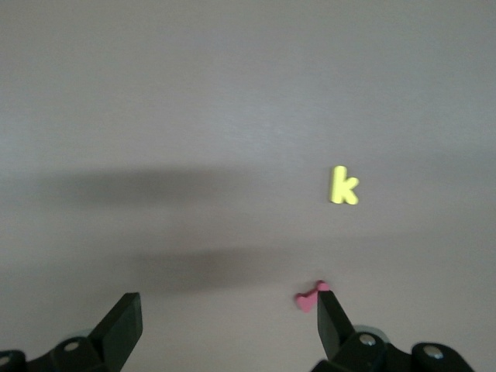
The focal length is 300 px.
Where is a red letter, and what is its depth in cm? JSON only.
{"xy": [308, 299], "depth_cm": 27.1}
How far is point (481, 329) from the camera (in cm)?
29.9
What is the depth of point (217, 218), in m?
0.263
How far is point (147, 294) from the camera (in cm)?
26.4
